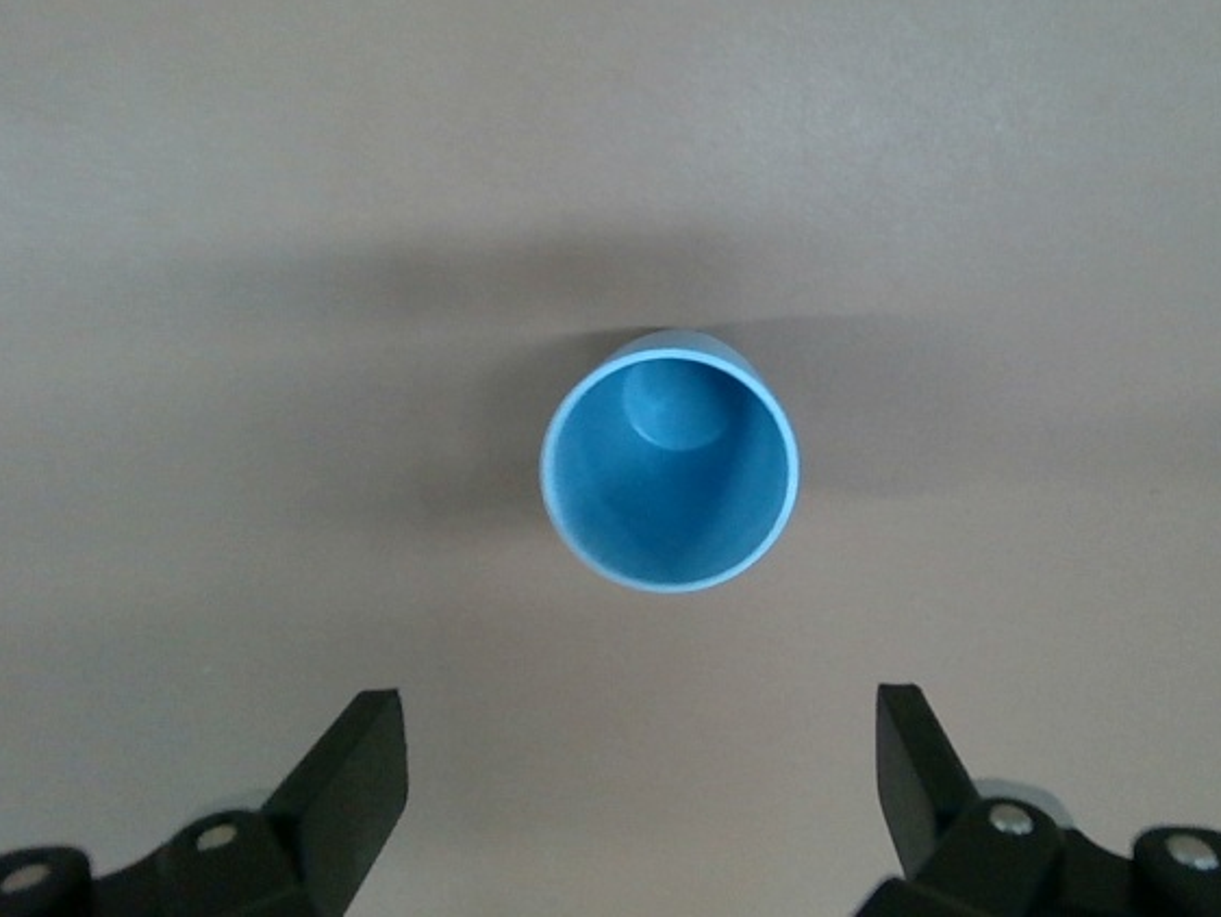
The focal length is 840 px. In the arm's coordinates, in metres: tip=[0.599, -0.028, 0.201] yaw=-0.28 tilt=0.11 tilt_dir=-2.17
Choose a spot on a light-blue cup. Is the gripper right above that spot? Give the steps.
Light-blue cup: pixel (670, 455)
Where the gripper would land: (682, 435)
Gap right in the picture ≈ -0.005 m
Gap up in the picture ≈ -0.007 m
Picture right, in the arm's axes = (cos(yaw), sin(yaw)) = (cos(-0.28), sin(-0.28)) = (0.961, -0.276)
Picture up, in the arm's axes = (-sin(yaw), cos(yaw)) = (0.276, 0.961)
Move = gap right · picture right + gap up · picture up = -0.005 · (0.961, -0.276) + (-0.007) · (0.276, 0.961) = (-0.007, -0.005) m
Goal = tip + move = (0.599, -0.028) + (-0.007, -0.005) = (0.592, -0.033) m
Length of the move = √((-0.007)² + (-0.005)²) = 0.009 m
Lined up (within 0.02 m)? 0.009 < 0.02, so yes
